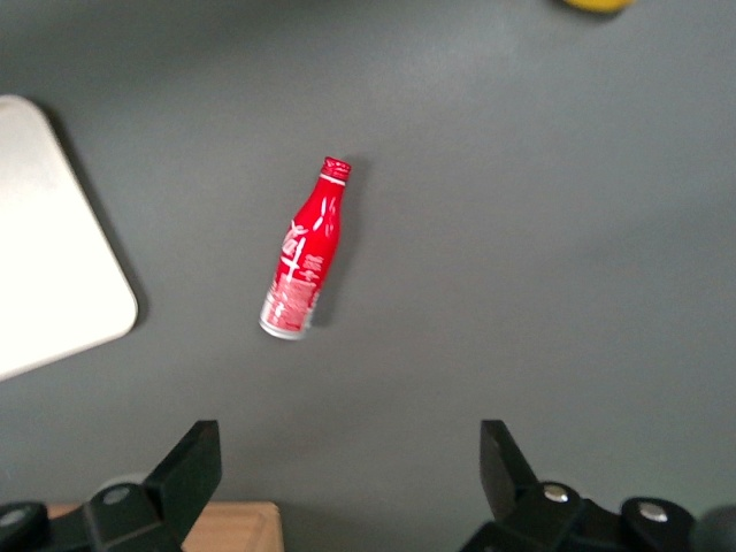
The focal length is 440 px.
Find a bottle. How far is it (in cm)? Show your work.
Location: (313, 236)
Edge pixels: (277, 335), (339, 160)
Size in the image = √((339 - 277)² + (335 - 160)²) = 186 px
Real size ≈ 18.2 cm
Depth = focal length · real size / size in the image = 440 · 18.2 / 186 = 43.1 cm
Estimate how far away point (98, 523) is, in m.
0.087
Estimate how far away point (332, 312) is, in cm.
49.2
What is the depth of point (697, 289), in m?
0.484
